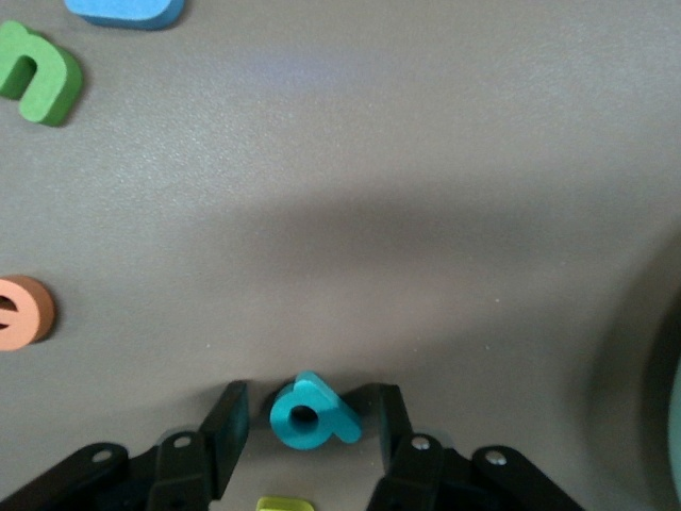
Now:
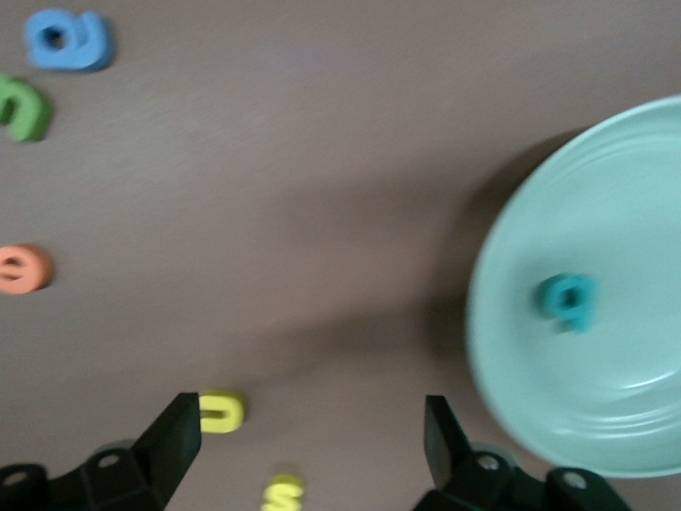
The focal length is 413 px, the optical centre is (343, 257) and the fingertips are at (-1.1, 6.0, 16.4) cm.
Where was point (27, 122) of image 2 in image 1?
[48, 97]
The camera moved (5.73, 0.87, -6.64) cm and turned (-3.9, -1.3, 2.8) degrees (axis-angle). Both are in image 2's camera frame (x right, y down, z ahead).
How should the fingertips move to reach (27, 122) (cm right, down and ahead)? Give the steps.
Match in image 1: (48, 97)
Lens distortion: small
Corrected for the turn = (48, 97) rotated by (3.9, 1.3, -2.8) degrees = (46, 81)
Shift in y = 81 - 122 = -41 px
Pixels from centre = 81 - 257 = -176 px
Depth = (focal length * move down - pixels from centre * move ahead) / shift = (413 * 0.87 - (-176) * (-6.64)) / (-41) = (359.31 - 1168.64) / (-41) = -809.33 / (-41) = 19.7 cm
Right of the camera ≈ -15.2 cm
Down from the camera ≈ -6.5 cm
Offset = (right, down, depth) - fingertips = (-15.2, -6.5, 19.7) - (-1.1, 6.0, 16.4) = (-14.1, -12.5, 3.3) cm
Between the fingers? no
